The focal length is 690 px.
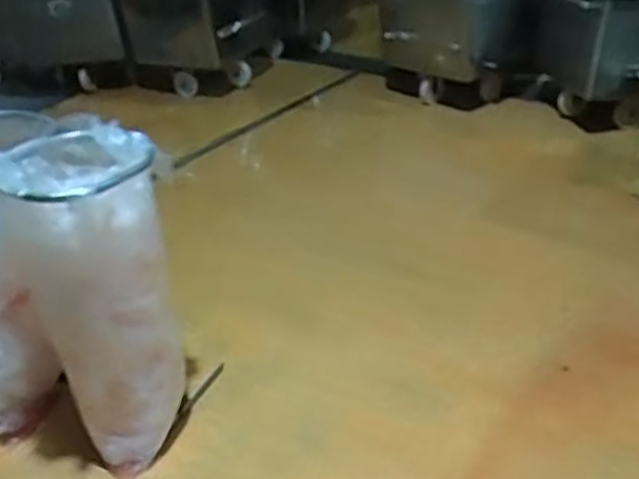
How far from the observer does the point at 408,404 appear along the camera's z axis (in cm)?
180.4

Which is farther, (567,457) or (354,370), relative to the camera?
(354,370)

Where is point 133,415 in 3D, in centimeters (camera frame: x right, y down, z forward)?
(-45.8, 43.3, 168.9)

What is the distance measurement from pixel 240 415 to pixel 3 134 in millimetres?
912

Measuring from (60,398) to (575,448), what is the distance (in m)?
1.323

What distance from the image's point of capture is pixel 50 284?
1565mm

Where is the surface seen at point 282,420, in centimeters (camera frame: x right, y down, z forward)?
(-9.6, 47.3, 178.2)

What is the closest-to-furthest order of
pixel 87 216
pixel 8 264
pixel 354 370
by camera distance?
pixel 87 216
pixel 8 264
pixel 354 370

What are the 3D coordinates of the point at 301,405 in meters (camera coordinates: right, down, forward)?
(-0.048, 0.444, 1.822)

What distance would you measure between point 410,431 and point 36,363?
968 millimetres

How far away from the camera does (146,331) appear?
5.481ft

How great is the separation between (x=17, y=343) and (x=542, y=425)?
135.9cm

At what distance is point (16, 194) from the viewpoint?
1416mm

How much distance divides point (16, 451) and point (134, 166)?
828mm

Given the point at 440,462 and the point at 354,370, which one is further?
the point at 354,370

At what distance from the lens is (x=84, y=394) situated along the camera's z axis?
1.686 metres

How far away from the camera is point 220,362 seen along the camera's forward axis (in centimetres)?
201.1

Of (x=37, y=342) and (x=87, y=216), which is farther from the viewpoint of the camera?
(x=37, y=342)

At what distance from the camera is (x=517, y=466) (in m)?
1.657

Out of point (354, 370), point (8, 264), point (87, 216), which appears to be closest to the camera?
point (87, 216)

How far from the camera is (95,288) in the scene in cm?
157.7

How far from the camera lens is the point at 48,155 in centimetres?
158.4

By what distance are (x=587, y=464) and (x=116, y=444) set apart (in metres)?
1.178
